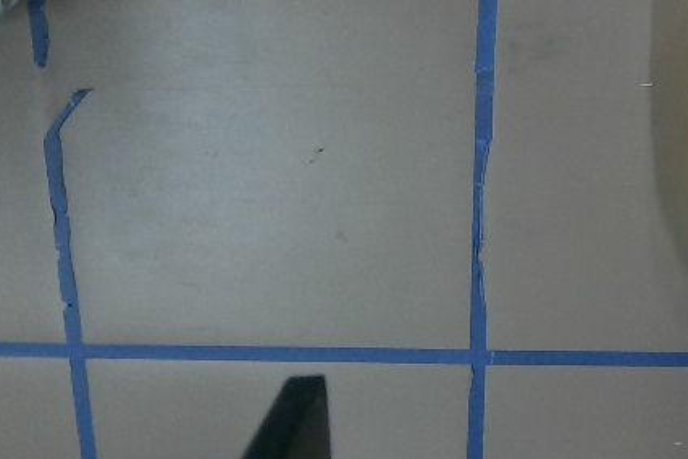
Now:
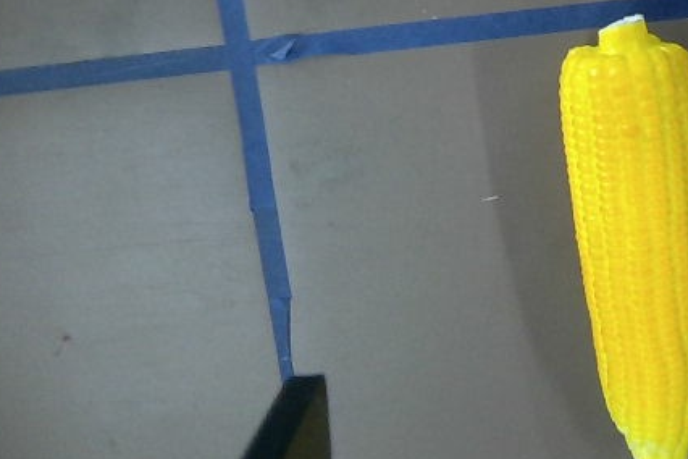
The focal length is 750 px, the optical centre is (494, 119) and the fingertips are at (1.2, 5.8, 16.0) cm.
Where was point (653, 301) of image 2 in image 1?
out of view
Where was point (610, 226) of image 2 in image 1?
out of view
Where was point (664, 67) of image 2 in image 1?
out of view
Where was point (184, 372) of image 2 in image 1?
[404, 187]
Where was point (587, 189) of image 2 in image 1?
out of view
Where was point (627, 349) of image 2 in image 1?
out of view
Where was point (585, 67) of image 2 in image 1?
out of view
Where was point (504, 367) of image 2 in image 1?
[635, 208]
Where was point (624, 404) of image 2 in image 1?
out of view
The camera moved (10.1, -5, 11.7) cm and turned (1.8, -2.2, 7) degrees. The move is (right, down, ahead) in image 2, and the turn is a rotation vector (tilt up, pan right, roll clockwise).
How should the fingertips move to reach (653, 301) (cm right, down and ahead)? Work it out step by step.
In image 1: out of view, so can't triangulate
Depth by eye ≈ 25.9 cm
Right of the camera = (x - centre x) × depth / focal length = (653 - 494) × 25.9 / 750 = 5.5 cm
Down from the camera = (y - centre y) × depth / focal length = (301 - 119) × 25.9 / 750 = 6.3 cm
Offset = (right, down, depth) - fingertips = (5.5, 6.3, 25.9) - (1.2, 5.8, 16.0) = (4.3, 0.5, 9.9) cm
Would the fingertips close on that exact spot? no
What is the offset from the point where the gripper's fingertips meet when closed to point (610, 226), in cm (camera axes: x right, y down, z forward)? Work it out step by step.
In image 1: out of view, so can't triangulate
Depth by eye ≈ 25.6 cm
Right of the camera = (x - centre x) × depth / focal length = (610 - 494) × 25.6 / 750 = 4.0 cm
Down from the camera = (y - centre y) × depth / focal length = (226 - 119) × 25.6 / 750 = 3.7 cm
Offset = (right, down, depth) - fingertips = (4.0, 3.7, 25.6) - (1.2, 5.8, 16.0) = (2.8, -2.1, 9.6) cm
Would the fingertips close on that exact spot? no
